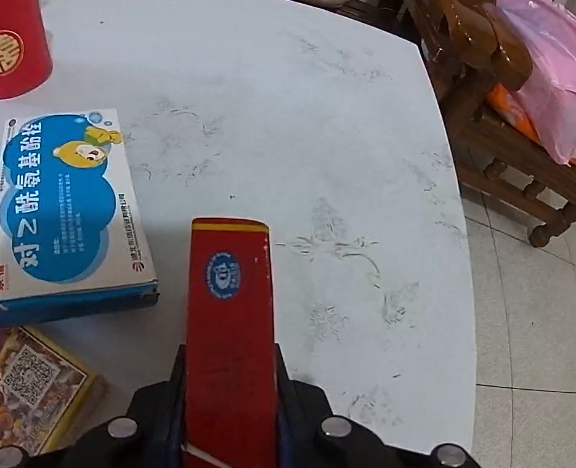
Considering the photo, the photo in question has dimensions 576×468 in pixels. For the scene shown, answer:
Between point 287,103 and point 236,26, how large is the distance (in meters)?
0.11

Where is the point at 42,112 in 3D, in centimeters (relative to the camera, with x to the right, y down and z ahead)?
(-14.3, -7.7, 18.4)

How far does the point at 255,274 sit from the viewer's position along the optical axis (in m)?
0.10

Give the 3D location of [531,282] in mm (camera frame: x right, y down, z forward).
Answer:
(774, 133, 1009)

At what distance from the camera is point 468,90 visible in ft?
2.27

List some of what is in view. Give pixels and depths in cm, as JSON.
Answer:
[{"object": "red paper cup", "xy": [6, 36], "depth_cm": 14.4}, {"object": "white bench", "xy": [292, 116], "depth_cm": 23.1}, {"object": "red carton", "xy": [231, 350], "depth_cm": 8.8}, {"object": "blue medicine box", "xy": [71, 214], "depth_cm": 12.3}]

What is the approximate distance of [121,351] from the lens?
13.2 cm

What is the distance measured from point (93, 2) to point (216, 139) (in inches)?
8.84

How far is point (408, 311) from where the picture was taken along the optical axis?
17.8 cm

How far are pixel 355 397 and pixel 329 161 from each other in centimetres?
13.0

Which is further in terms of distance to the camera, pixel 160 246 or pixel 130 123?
pixel 130 123

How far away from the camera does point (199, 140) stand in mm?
200

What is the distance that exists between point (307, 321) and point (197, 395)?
3.38 inches

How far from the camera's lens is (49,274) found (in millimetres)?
106

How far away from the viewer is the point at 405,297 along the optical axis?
0.18 metres

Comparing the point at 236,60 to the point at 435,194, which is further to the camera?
the point at 236,60

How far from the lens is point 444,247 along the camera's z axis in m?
0.21

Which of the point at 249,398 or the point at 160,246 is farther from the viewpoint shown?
the point at 160,246
